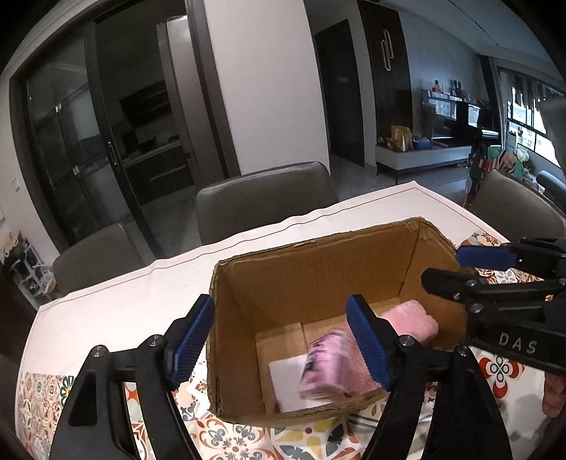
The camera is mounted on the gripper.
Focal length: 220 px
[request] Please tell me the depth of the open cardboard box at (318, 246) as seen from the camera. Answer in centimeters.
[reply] 20.9 cm.
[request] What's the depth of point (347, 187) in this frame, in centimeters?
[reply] 219.1 cm.
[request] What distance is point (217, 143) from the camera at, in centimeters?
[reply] 113.1 cm.
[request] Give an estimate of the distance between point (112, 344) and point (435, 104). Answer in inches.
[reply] 141.0 in.
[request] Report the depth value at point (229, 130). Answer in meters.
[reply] 1.058 m.
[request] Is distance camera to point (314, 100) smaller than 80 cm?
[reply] No.
